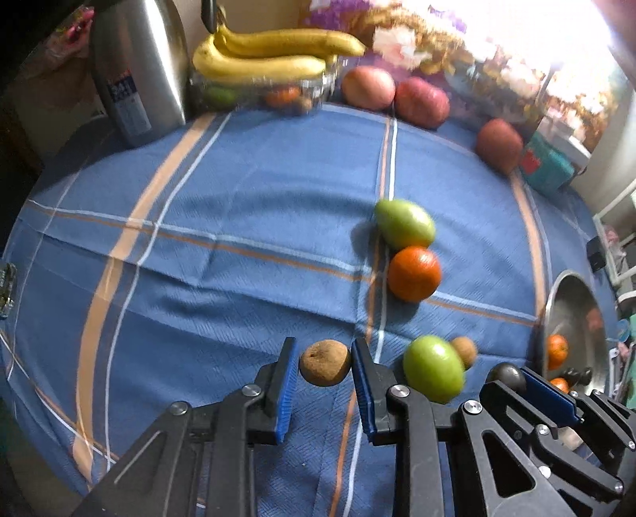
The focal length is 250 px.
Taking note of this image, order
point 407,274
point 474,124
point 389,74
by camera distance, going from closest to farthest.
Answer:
point 407,274, point 389,74, point 474,124

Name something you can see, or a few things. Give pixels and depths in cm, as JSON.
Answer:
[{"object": "small brown round fruit", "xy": [325, 362], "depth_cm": 10.9}]

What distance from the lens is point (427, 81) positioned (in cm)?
25.0

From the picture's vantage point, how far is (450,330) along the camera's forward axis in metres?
0.173

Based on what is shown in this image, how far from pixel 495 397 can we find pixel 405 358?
0.066 metres

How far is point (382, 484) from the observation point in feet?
0.415

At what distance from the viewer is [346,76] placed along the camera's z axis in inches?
9.11

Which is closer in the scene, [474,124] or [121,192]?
[121,192]

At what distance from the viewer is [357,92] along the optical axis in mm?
239

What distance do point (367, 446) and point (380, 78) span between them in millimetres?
382

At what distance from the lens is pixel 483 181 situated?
9.53 inches

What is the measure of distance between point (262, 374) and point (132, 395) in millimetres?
133

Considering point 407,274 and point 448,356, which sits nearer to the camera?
point 448,356

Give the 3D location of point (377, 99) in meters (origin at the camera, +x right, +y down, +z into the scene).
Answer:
(0.070, -0.228, 0.242)

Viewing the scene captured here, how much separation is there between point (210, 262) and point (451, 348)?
0.598 ft

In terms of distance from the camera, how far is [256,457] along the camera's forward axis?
127 millimetres

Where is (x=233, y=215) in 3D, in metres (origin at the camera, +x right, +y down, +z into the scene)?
(-0.072, -0.052, 0.186)

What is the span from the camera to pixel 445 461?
11.0 centimetres
